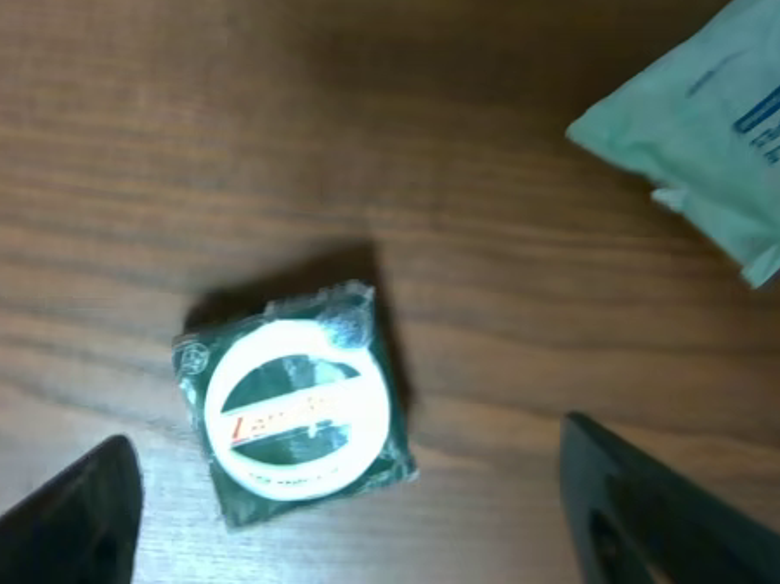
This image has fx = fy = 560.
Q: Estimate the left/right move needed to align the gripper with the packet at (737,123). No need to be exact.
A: Right 5 in.
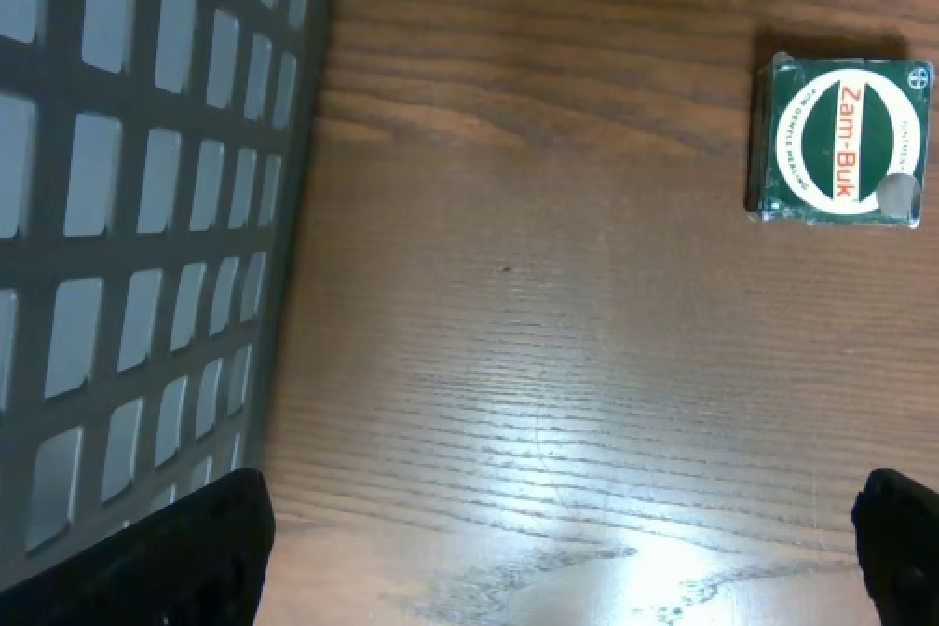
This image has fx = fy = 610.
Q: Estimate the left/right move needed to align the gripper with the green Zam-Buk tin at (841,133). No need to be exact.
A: Right 4 in.
